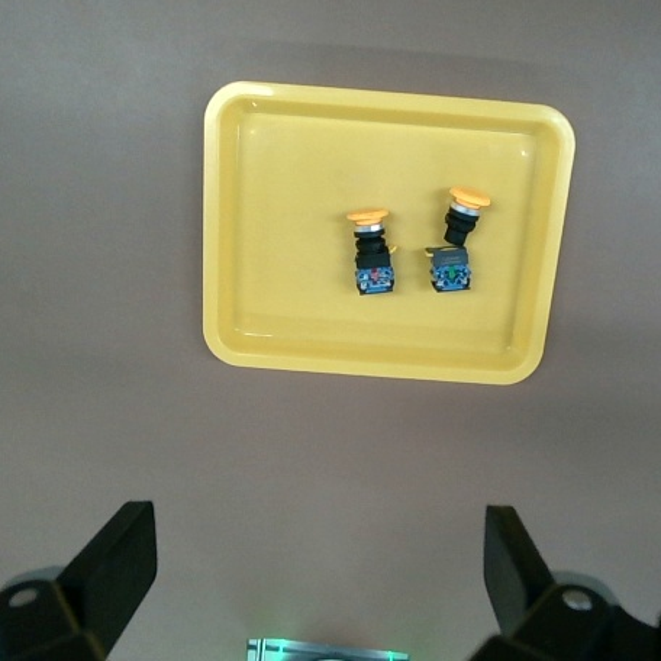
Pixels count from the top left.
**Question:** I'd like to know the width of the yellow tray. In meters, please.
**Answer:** I'd estimate 0.331m.

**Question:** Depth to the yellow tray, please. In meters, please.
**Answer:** Roughly 0.531m.

